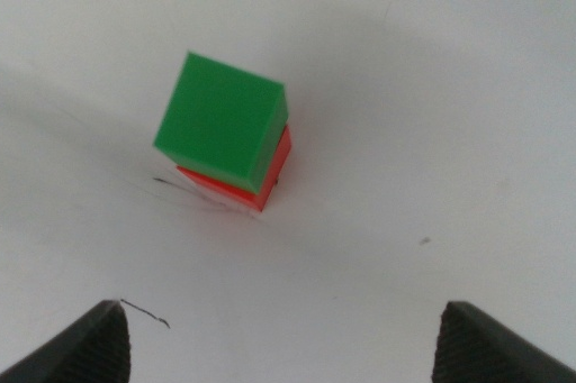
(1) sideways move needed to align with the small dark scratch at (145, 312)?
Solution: About 8.3 cm to the left, I think.
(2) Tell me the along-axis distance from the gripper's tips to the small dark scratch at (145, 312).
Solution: 20.1 cm from the fingertips.
